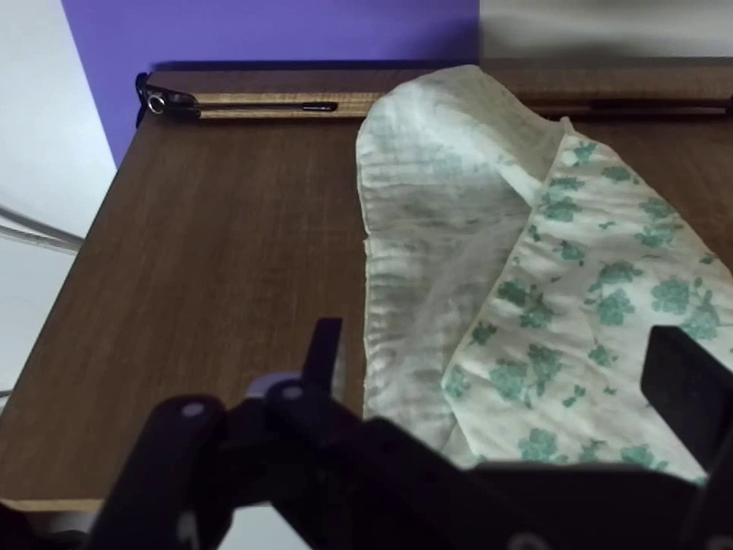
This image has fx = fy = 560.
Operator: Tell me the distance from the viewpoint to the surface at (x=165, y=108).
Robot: ~34.1 cm
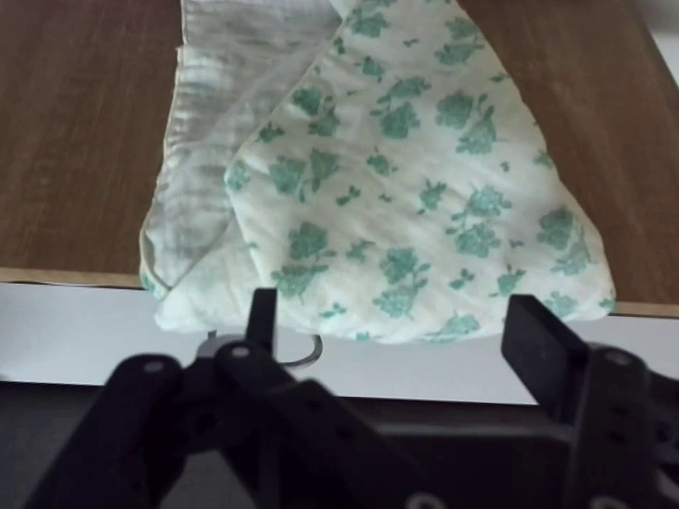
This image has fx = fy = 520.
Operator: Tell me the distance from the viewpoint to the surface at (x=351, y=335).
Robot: ~20.6 cm
